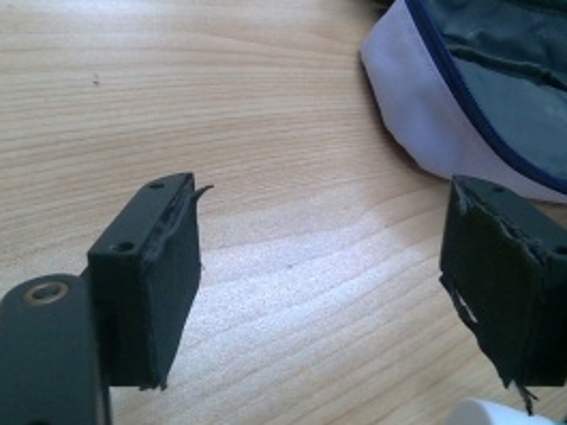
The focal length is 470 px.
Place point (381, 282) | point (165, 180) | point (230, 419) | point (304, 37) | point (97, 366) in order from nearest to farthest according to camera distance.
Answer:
point (97, 366)
point (165, 180)
point (230, 419)
point (381, 282)
point (304, 37)

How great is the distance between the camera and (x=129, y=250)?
0.075 meters

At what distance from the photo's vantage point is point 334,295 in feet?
0.543

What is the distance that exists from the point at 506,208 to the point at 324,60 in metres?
0.167

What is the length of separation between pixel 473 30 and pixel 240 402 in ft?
0.819

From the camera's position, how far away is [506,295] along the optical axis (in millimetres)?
85

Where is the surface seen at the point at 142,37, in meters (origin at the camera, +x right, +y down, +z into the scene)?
(-0.061, -0.076, 0.203)

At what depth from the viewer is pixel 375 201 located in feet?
0.644

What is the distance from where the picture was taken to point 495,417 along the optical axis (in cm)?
13.2

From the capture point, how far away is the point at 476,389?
163mm

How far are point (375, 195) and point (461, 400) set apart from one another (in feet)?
0.281

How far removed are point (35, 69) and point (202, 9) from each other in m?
0.087

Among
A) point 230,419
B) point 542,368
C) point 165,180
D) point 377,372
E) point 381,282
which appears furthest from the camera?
point 381,282

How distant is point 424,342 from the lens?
16.7 cm

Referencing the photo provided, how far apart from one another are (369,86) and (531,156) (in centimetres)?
9.1

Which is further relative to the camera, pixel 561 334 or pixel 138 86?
pixel 138 86

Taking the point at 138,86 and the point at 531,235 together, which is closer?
the point at 531,235

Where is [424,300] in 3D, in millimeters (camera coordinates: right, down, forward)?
(54, 34, 177)

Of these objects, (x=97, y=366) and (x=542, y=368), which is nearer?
(x=97, y=366)

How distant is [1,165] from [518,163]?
185 millimetres

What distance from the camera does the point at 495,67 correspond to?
27.7cm

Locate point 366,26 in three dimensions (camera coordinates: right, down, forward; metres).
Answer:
(0.049, -0.108, 0.269)

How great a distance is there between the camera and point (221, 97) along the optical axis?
200 mm
